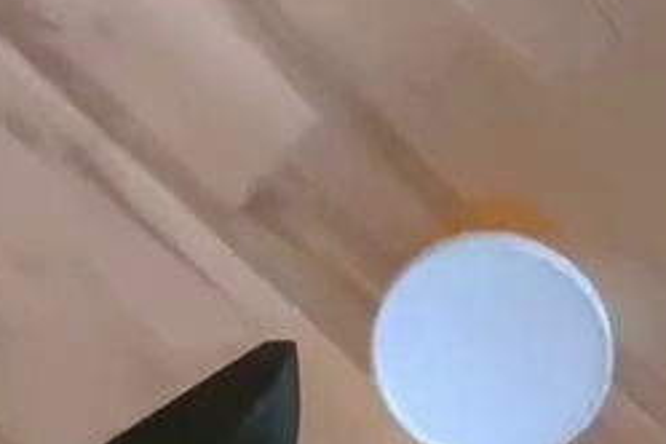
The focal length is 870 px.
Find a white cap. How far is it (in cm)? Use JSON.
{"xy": [490, 322], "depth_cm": 15.1}
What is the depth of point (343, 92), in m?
0.224
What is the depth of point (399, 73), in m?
0.222
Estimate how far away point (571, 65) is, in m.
0.217
